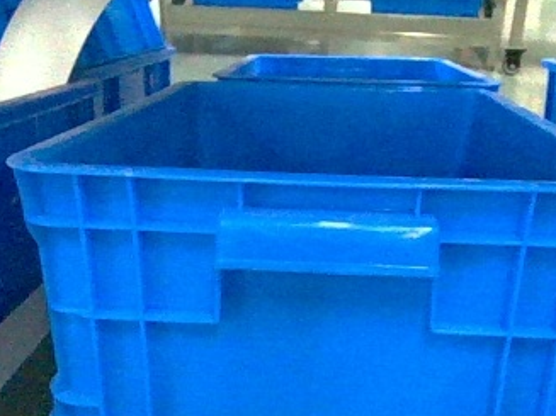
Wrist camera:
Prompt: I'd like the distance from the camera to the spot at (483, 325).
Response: Close to 33.4 cm.

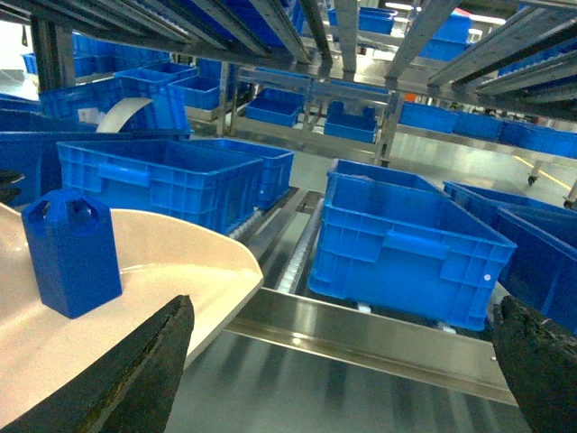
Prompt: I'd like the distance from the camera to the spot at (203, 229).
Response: Close to 34.3 cm.

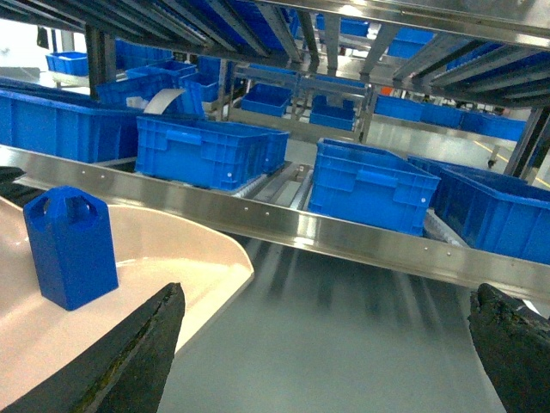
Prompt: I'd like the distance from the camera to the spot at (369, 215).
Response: Close to 89.4 cm.

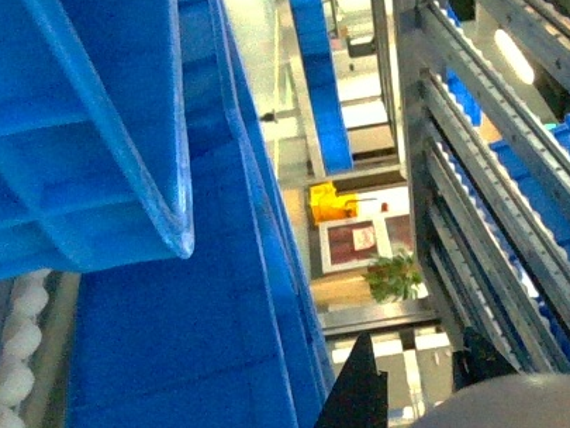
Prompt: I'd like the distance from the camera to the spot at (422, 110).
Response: Close to 107.8 cm.

